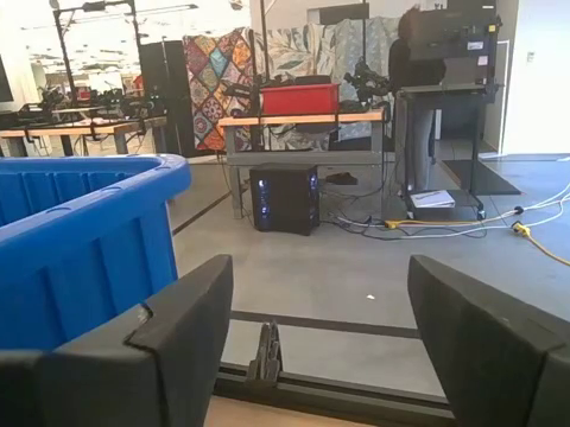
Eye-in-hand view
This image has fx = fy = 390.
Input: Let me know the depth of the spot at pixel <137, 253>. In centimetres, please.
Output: About 21.8 centimetres
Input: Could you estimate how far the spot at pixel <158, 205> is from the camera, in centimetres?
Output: About 22.0 centimetres
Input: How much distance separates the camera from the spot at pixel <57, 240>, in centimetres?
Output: About 15.6 centimetres
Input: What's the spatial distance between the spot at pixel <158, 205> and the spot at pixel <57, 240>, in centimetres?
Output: About 6.9 centimetres
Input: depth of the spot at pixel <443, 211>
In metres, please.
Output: About 2.953 metres
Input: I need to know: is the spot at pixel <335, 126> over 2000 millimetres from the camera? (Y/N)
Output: Y
